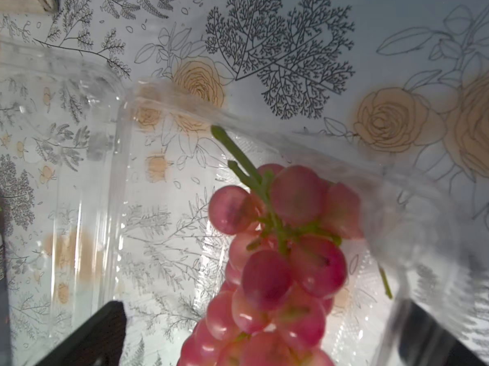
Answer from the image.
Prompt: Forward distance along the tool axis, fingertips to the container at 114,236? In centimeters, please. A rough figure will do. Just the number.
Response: 10

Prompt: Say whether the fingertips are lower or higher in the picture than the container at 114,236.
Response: lower

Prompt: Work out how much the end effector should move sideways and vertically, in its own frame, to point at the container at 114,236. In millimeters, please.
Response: 110 left, then 56 down

